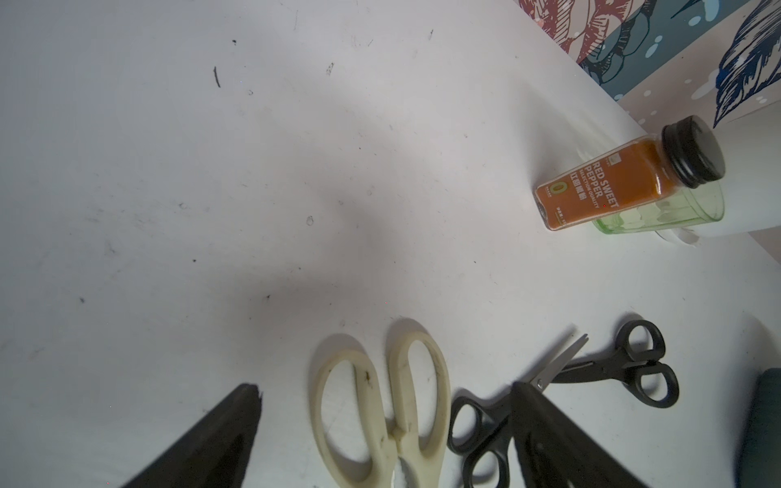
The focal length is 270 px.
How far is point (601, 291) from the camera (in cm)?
27.1
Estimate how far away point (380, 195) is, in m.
0.192
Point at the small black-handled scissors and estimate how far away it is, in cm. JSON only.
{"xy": [627, 364], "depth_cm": 25.0}
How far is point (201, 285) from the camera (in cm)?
13.7
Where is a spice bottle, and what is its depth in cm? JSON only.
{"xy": [635, 175], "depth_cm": 19.2}
